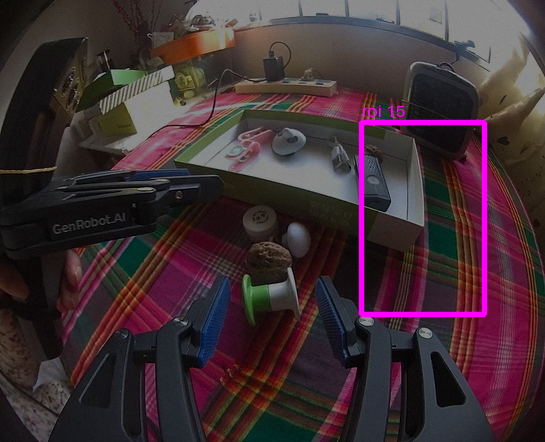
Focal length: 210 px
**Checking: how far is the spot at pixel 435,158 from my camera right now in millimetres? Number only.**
221

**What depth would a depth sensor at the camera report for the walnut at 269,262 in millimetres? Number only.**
131

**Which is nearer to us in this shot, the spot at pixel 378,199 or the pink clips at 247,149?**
spot at pixel 378,199

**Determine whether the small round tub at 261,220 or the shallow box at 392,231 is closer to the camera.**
shallow box

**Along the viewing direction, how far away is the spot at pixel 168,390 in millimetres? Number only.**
41

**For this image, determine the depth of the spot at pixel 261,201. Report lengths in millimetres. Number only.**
183

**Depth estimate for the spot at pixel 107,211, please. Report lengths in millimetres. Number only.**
61

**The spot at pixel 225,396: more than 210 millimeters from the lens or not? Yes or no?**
No.

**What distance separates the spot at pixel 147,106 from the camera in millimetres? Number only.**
402

